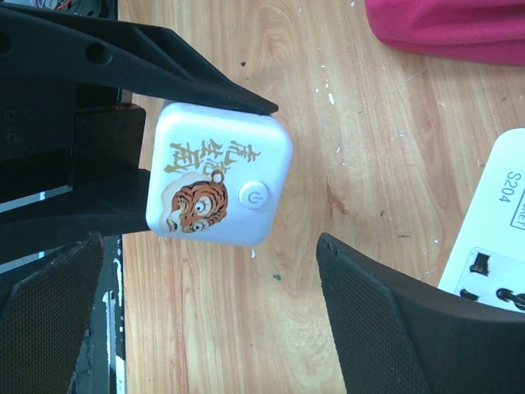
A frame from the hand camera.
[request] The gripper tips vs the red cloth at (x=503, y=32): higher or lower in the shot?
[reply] lower
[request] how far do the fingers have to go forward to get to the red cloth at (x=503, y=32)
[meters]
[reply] 0.093 meters
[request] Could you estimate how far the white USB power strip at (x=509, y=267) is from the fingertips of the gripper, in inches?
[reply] 5.6 inches
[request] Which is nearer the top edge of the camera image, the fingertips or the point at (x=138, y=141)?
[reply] the point at (x=138, y=141)
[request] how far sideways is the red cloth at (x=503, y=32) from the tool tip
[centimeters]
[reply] 14.4 centimeters right
